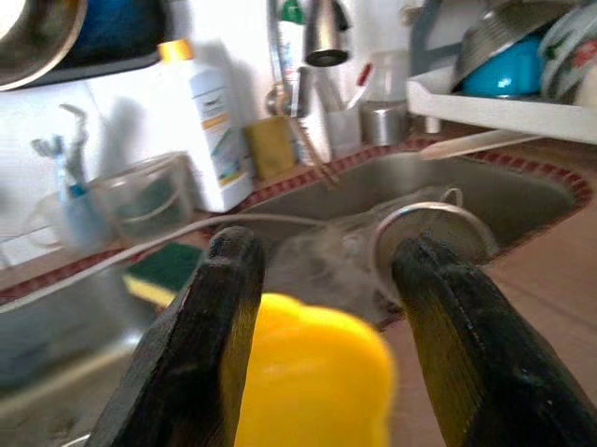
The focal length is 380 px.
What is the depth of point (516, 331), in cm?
6.3
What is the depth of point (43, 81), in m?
0.45
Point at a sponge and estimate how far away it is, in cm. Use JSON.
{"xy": [159, 277], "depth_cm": 38.8}
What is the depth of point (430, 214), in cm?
57.8
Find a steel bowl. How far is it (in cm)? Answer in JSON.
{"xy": [44, 32], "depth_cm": 40.5}
